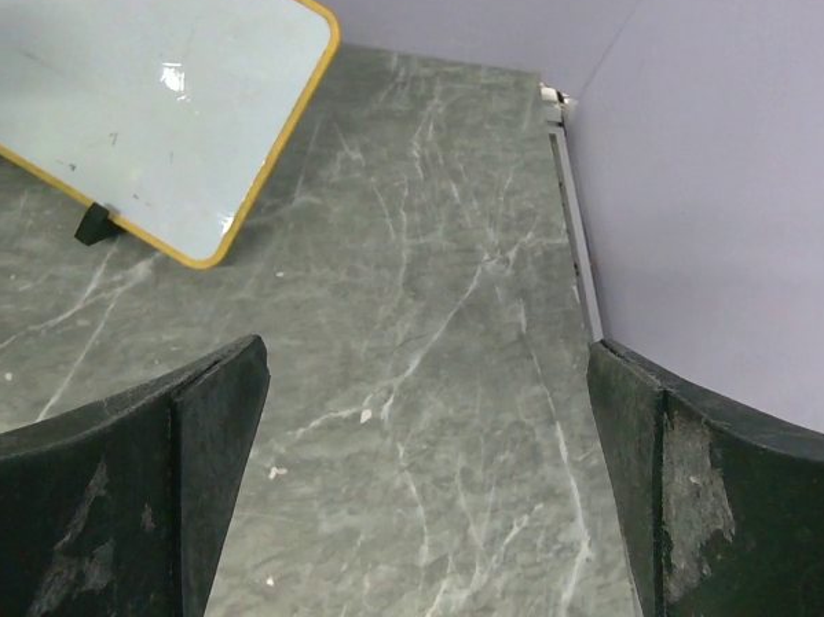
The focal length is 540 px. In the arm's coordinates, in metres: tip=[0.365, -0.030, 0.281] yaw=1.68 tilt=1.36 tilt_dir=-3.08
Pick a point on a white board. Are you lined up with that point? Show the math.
White board: at (157, 77)
Going straight down, the gripper lands at: (359, 473)
Error right in the image ≈ -0.172 m
Error up in the image ≈ 0.255 m
Image right, in the arm's axes = (cos(yaw), sin(yaw)) = (cos(1.68), sin(1.68)) = (-0.109, 0.994)
Image up, in the arm's axes = (-sin(yaw), cos(yaw)) = (-0.994, -0.109)
Move = error right · image right + error up · image up = -0.172 · (-0.109, 0.994) + 0.255 · (-0.994, -0.109) = (-0.235, -0.199) m
New position = tip + move = (0.365, -0.030) + (-0.235, -0.199) = (0.130, -0.229) m
Length of the move = √((-0.235)² + (-0.199)²) = 0.308 m
Lined up (within 0.02 m)? 0.308 ≥ 0.02, so no
